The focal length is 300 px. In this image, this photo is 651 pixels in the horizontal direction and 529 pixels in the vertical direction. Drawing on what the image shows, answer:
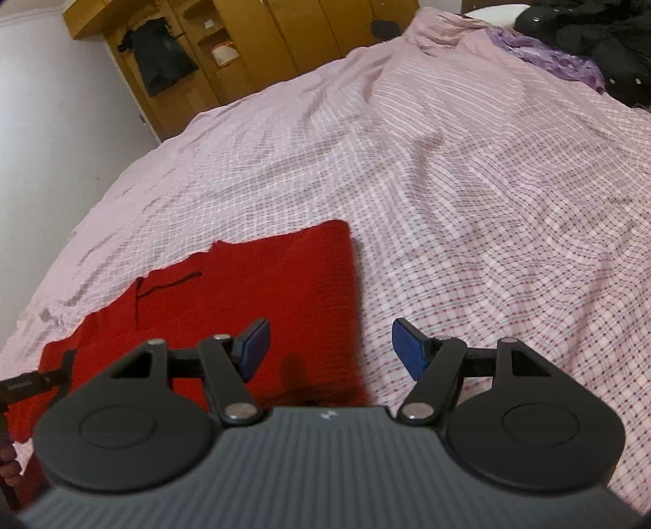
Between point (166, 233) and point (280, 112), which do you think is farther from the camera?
point (280, 112)

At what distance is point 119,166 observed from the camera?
7.893 ft

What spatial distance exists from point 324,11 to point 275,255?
2.642m

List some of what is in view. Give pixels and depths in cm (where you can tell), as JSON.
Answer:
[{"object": "sheet", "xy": [448, 170], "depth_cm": 28.5}, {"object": "purple cloth", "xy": [557, 57]}, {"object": "knit", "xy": [260, 277], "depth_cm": 25.4}]

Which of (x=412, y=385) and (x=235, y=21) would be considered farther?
(x=235, y=21)

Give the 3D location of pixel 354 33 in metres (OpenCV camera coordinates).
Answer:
(0.220, -1.878, 2.123)

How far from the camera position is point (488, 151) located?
0.285 meters

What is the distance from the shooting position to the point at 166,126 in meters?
3.032

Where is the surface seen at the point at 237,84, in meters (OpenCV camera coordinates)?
(-0.865, -1.575, 2.465)

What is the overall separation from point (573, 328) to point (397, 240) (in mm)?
146

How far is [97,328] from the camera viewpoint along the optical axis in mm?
320

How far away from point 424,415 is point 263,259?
0.248 meters

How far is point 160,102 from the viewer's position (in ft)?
9.302

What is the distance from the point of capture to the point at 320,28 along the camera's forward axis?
2.070 meters

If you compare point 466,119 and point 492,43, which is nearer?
point 466,119

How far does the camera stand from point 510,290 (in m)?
0.167

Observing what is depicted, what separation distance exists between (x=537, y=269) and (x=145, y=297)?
40.9 centimetres

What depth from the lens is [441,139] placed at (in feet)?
1.105
